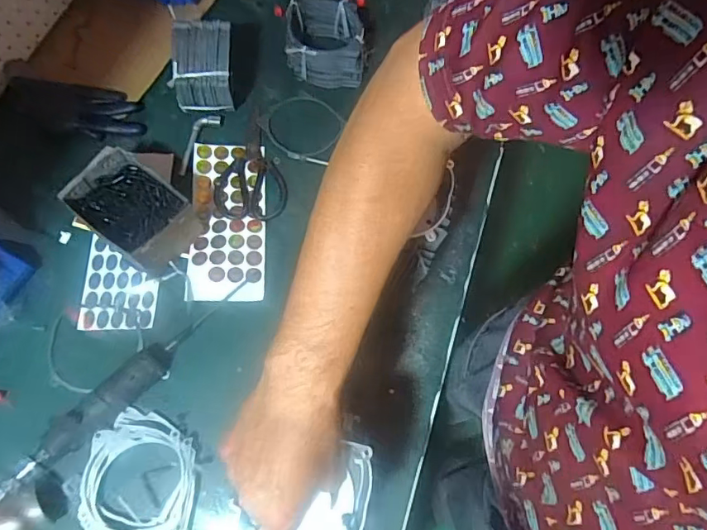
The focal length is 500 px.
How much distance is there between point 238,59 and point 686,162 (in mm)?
733

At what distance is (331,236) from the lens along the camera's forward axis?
0.345 metres

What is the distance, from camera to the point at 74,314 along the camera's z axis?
0.671 meters

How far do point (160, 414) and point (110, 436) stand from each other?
57 millimetres

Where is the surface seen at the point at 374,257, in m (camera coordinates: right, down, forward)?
(0.015, -0.006, 0.345)

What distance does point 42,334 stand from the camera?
654 millimetres

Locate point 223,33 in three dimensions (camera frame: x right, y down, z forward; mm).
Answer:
(-185, -332, 693)

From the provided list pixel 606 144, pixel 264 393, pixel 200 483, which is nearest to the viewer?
pixel 606 144

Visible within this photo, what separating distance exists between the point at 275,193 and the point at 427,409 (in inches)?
14.81

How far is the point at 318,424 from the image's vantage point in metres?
0.374

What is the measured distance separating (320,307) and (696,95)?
0.248m

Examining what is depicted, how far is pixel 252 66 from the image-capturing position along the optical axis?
801 mm

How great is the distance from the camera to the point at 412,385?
0.688m

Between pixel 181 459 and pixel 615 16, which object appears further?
pixel 181 459

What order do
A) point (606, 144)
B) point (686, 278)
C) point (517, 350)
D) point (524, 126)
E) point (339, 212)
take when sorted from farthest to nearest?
point (517, 350), point (339, 212), point (524, 126), point (606, 144), point (686, 278)

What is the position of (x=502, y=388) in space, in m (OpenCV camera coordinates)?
(0.123, 0.100, 0.415)

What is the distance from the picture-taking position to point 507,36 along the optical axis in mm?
255

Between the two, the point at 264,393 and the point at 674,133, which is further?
the point at 264,393

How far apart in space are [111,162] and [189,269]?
17.4cm

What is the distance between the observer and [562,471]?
0.314 m

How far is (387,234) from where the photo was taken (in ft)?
1.118

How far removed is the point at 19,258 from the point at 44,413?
19.5 cm
